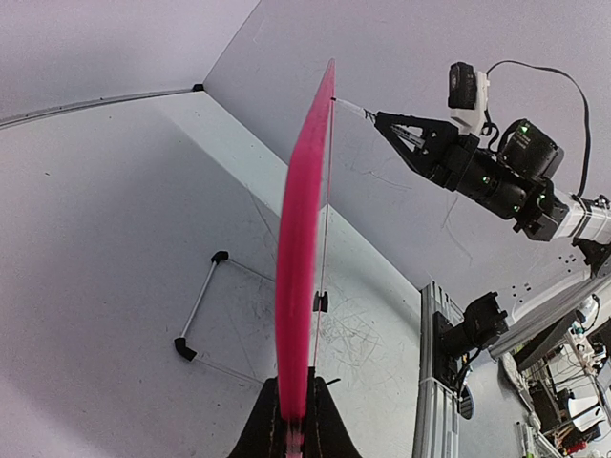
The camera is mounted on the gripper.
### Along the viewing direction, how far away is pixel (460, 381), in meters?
I'd estimate 0.530 meters.

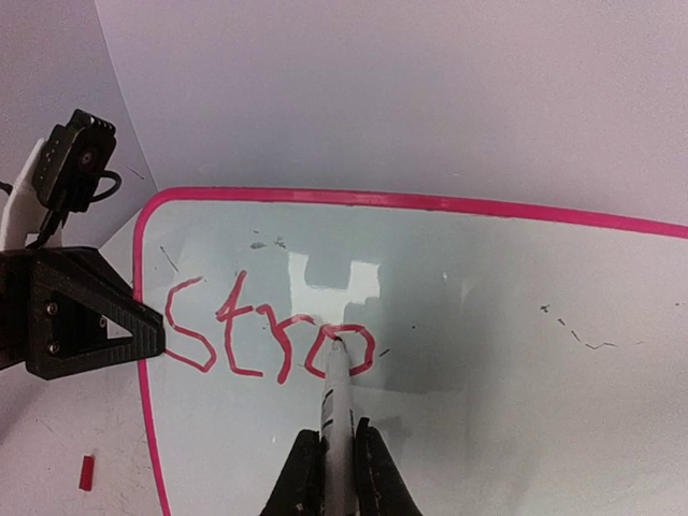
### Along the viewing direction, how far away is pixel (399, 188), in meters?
I'd estimate 0.556 meters.

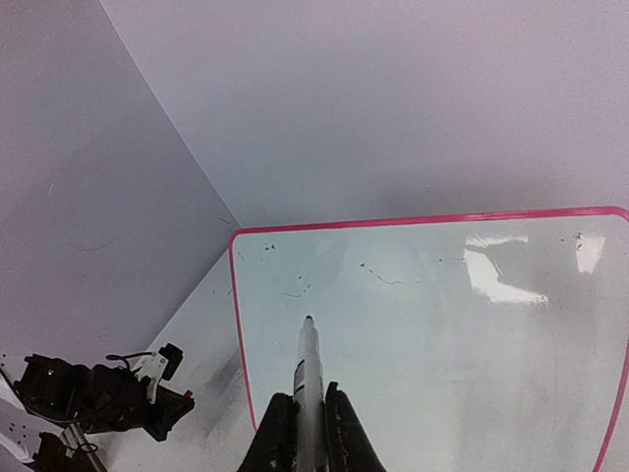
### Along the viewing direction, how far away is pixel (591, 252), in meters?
I'd estimate 0.187 meters.

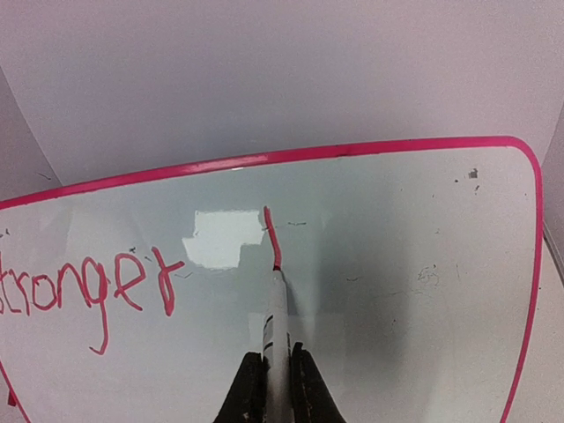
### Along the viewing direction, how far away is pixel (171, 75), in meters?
I'd estimate 0.458 meters.

